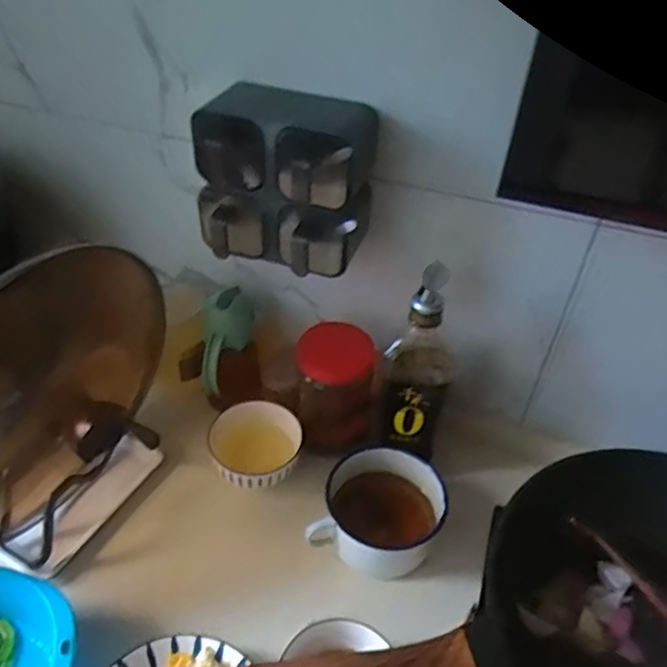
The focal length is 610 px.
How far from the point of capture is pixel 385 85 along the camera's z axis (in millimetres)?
1310

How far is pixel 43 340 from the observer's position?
81.8cm

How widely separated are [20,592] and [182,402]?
0.320 meters

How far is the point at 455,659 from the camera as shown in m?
0.458

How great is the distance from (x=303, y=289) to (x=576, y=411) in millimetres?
406

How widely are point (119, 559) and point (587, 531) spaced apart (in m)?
0.509

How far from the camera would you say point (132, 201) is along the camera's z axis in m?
0.810

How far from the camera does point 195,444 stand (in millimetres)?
889

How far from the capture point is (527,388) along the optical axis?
785mm

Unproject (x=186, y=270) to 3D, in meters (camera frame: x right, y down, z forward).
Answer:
(-0.208, -0.089, 0.860)

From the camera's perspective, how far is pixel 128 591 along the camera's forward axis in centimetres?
68.7

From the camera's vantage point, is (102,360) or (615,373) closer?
(102,360)

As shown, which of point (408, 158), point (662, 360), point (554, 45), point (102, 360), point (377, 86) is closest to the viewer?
point (554, 45)

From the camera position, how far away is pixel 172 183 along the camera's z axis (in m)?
0.796

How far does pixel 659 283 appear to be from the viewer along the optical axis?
30.31 inches

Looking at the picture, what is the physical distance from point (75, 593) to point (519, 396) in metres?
0.580

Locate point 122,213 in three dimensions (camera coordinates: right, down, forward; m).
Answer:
(-0.283, -0.160, 0.811)

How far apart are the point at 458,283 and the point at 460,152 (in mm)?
800

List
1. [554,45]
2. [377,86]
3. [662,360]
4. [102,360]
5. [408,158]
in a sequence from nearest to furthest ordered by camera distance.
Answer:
[554,45] < [102,360] < [662,360] < [377,86] < [408,158]

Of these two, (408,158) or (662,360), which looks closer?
(662,360)

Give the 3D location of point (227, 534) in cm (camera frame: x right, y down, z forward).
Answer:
(-13.0, 24.6, 74.3)

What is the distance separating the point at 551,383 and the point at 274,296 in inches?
15.49

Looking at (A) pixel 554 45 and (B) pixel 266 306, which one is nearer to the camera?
(A) pixel 554 45
